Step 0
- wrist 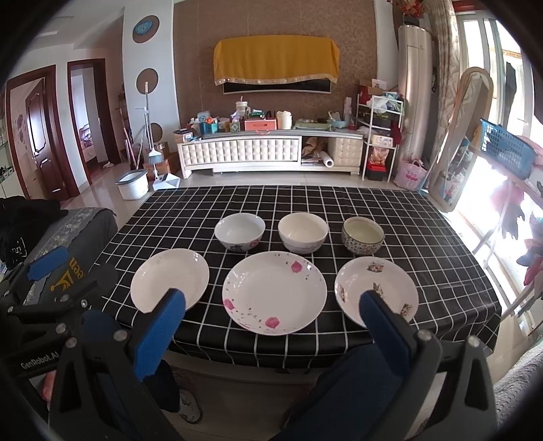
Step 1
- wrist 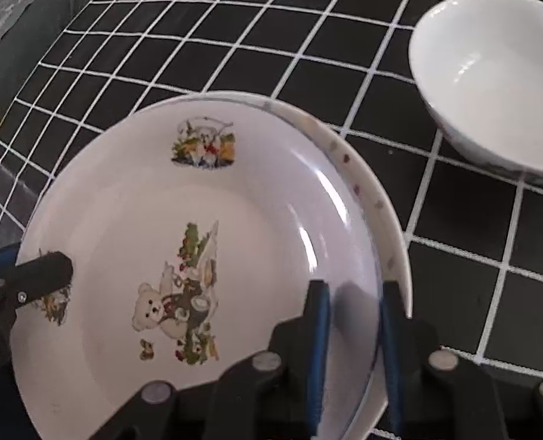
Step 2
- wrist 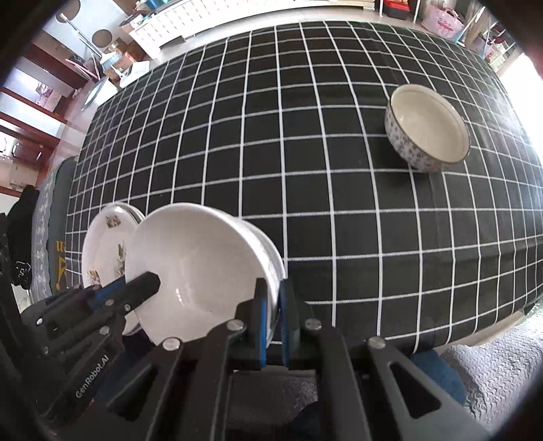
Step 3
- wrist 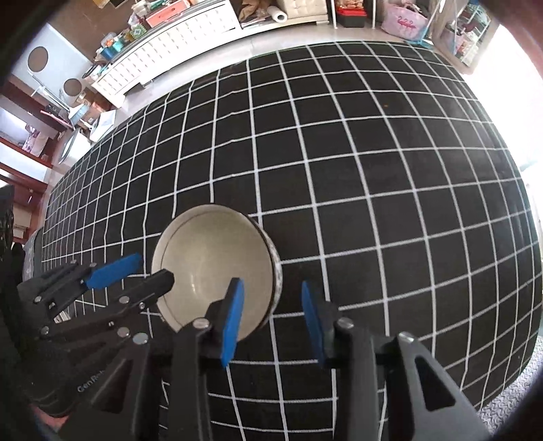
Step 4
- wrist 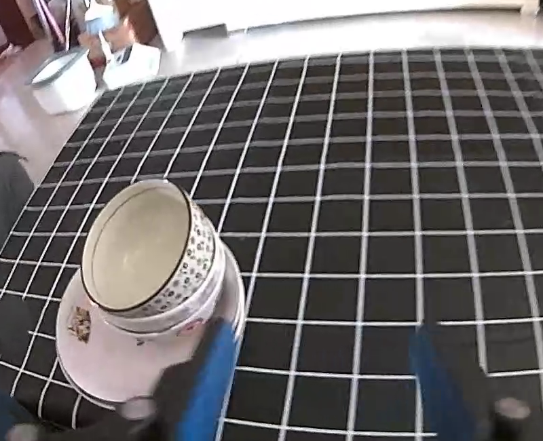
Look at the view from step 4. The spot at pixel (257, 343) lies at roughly 13 in from the camera.
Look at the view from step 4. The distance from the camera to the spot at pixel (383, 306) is 13 in.
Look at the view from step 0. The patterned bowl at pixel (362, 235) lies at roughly 17 in from the camera.
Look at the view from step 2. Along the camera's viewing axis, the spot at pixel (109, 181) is 12 in out.
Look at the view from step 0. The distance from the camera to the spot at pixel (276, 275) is 15 in.
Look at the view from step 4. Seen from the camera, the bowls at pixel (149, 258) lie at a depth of 11 in.
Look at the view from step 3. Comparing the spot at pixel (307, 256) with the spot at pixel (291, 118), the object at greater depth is the spot at pixel (291, 118).
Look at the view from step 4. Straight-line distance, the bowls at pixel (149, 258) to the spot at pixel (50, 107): 68 in.
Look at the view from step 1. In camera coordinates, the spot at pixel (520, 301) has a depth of 5 in.
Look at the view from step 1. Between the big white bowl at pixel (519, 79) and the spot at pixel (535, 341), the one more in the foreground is the spot at pixel (535, 341).
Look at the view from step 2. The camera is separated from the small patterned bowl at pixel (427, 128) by 6 in.
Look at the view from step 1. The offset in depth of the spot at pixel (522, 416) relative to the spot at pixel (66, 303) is -4 in.
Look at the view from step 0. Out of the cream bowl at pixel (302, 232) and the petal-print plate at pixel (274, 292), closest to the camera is the petal-print plate.
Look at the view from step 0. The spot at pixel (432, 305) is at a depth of 12 in.
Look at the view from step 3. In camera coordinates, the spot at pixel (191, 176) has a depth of 9 in.
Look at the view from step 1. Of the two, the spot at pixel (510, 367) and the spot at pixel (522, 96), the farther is the spot at pixel (522, 96).
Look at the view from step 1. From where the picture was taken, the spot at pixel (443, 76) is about 6 in away.
